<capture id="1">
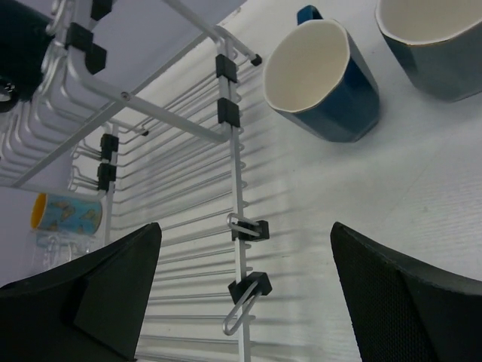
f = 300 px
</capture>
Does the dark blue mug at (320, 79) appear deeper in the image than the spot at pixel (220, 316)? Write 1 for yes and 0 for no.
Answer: 0
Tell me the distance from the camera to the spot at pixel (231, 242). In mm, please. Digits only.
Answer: 398
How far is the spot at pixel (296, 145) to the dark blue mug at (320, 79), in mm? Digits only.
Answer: 136
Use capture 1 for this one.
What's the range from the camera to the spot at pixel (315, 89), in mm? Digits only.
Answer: 234
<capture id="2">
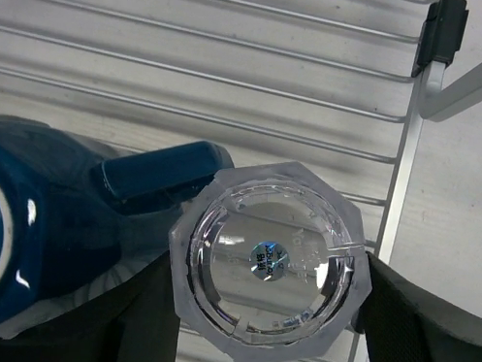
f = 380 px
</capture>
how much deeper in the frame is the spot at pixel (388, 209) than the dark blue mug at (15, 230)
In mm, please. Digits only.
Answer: 80
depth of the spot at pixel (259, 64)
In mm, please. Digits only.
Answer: 267
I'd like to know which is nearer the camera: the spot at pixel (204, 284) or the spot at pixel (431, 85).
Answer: spot at pixel (204, 284)
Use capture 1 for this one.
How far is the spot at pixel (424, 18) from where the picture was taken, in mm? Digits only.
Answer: 205
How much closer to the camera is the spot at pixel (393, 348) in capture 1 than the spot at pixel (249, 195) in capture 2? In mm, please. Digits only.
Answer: 43
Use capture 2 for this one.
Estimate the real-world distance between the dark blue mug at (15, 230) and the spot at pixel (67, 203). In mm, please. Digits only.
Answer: 15
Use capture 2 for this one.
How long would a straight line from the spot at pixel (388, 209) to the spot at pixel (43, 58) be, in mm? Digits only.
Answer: 250
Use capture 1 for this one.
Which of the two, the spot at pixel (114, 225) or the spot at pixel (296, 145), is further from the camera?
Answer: spot at pixel (114, 225)
